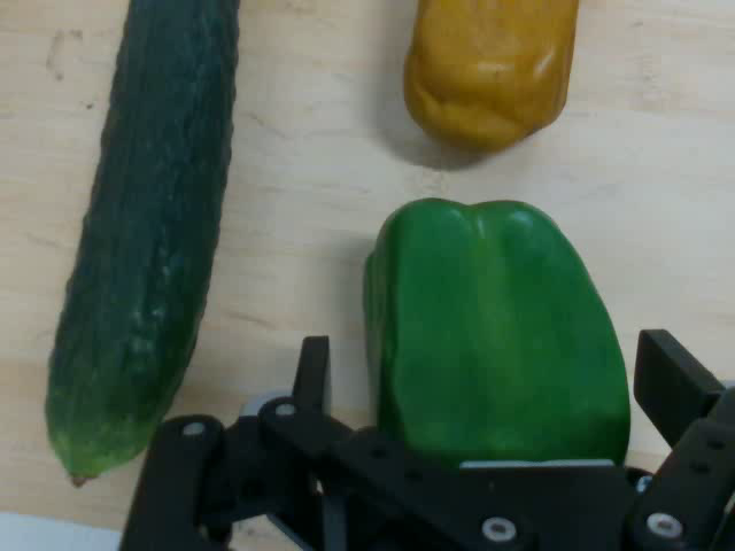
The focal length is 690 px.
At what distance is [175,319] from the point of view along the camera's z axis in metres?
0.197

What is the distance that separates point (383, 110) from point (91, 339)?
128mm

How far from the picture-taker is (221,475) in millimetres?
129

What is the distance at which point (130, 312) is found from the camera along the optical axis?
0.192 m

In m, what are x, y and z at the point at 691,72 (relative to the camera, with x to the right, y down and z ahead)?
(0.117, -0.073, 0.255)

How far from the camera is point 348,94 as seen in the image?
0.254 meters

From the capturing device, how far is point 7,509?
0.225 metres

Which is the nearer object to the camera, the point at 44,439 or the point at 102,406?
the point at 102,406

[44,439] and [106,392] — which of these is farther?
[44,439]

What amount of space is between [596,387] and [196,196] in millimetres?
125

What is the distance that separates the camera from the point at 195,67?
21.5cm

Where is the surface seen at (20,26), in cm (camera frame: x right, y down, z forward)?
(-12.9, -9.2, 26.0)

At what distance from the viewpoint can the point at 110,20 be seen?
26.0 cm

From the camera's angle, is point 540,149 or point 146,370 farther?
point 540,149

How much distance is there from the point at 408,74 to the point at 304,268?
0.074m

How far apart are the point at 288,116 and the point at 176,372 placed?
10.5cm

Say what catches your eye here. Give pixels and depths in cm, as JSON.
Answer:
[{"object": "yellow-brown potato", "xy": [492, 69], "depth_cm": 21.1}, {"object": "long dark cucumber", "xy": [151, 251], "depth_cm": 19.8}, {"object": "green bell pepper", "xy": [494, 332], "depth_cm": 18.0}]

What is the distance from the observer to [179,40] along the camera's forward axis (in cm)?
21.6
